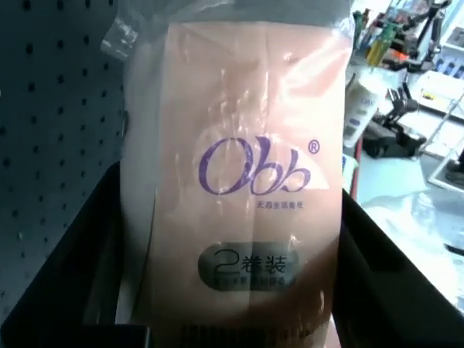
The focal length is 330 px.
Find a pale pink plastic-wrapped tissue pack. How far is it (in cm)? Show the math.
Location: (231, 189)
Edge pixels: (121, 178), (341, 178)
Size in pixels = 341 - 121 = 220 px
Real size ~ 6.2 cm
Distance from the camera = focal length * real size / size in pixels = 330 * 6.2 / 220 = 9.3 cm
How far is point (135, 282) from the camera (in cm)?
9.4
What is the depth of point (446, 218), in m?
0.250
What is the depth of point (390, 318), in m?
0.072
